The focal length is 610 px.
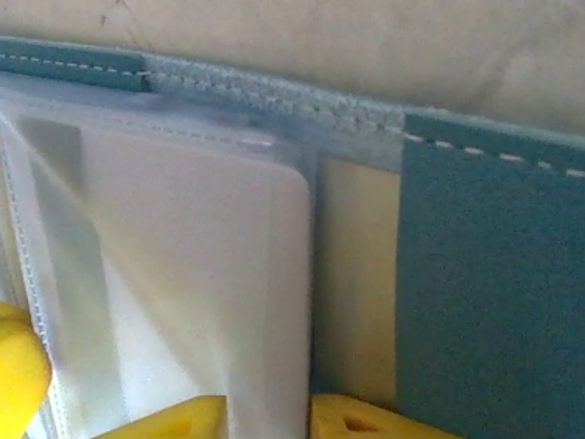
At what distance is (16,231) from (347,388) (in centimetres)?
6.4

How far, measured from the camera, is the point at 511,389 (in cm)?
7.1

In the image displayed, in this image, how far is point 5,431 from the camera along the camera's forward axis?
0.106 m

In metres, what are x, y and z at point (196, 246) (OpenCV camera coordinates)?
(-0.013, 0.004, 0.086)

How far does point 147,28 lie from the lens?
8.7cm

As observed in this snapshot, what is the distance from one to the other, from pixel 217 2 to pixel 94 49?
0.080 ft

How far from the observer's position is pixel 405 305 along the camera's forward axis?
76mm

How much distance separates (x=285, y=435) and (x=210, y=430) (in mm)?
19

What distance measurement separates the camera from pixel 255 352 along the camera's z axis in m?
0.089

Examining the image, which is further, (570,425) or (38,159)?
(38,159)

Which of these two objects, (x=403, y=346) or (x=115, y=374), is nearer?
(x=403, y=346)

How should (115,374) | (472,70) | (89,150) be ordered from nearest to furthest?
1. (472,70)
2. (89,150)
3. (115,374)

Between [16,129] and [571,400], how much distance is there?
0.085 meters

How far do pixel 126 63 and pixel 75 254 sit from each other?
0.108 feet

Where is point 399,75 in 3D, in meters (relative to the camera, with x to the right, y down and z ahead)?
(0.012, -0.016, 0.068)

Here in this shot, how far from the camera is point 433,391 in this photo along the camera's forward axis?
0.256ft

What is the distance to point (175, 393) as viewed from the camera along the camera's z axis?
4.01 inches

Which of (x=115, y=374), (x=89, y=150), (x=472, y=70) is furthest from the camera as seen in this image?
(x=115, y=374)

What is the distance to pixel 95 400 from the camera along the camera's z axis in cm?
11.7

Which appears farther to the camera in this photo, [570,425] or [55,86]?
[55,86]

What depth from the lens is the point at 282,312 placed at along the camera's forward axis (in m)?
0.084

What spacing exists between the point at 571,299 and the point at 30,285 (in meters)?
0.091

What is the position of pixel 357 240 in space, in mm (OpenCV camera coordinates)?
(8, 3, 78)
